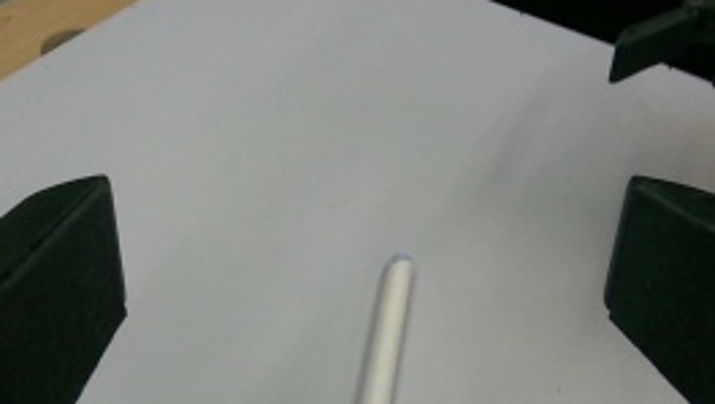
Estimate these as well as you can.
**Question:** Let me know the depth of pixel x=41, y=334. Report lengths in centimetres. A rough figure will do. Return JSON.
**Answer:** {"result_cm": 7}

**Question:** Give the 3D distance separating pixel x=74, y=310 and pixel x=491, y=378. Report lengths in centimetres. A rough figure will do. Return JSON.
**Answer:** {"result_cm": 24}

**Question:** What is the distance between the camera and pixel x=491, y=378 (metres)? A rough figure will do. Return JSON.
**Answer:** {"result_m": 0.28}

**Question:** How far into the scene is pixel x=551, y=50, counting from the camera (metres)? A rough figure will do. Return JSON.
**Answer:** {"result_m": 0.48}

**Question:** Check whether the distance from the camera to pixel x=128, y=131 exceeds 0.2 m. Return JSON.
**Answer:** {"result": true}

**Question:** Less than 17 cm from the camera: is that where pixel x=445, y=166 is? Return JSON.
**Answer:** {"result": false}

